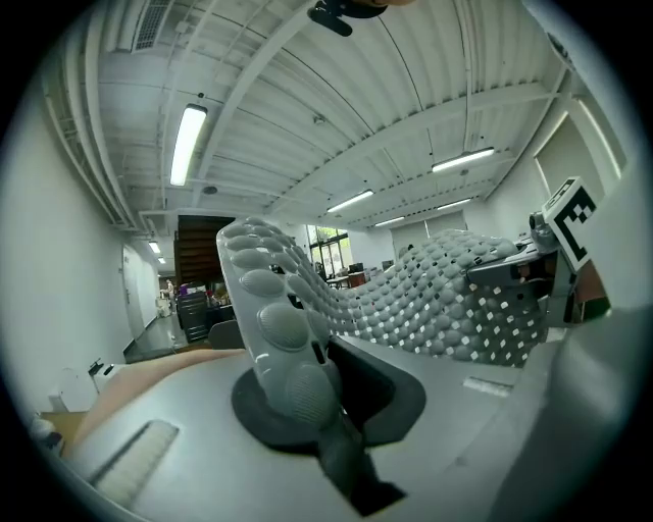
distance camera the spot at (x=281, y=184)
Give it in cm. Roughly 261.3cm from the viewpoint.
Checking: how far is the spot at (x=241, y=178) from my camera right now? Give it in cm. I'd estimate 214.6cm.
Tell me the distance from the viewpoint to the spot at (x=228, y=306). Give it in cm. It's about 217.5cm away.
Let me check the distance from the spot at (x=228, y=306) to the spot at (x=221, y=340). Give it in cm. Roughly 90.6cm.
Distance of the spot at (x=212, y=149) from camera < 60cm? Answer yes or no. No
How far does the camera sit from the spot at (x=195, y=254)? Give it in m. Around 3.069m.
